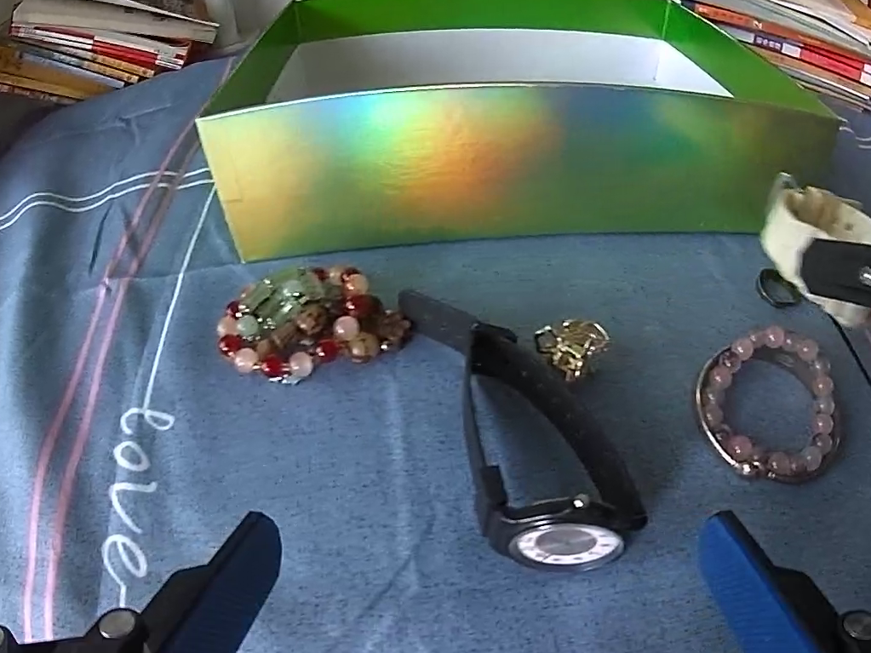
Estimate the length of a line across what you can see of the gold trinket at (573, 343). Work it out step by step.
Physical size ≈ 1.7 cm
Edge pixels: (554, 324), (592, 362)
Apparent size = sqrt((592 - 554)^2 + (362 - 324)^2) = 54 px
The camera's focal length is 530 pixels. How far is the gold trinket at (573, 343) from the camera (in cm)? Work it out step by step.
Depth = focal length * physical size / apparent size = 530 * 1.7 / 54 = 16.7 cm
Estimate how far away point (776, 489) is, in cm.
15.0
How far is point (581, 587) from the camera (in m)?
0.133
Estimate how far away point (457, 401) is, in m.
0.170
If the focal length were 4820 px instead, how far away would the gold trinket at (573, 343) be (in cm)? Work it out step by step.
Depth = focal length * physical size / apparent size = 4820 * 1.7 / 54 = 151.7 cm
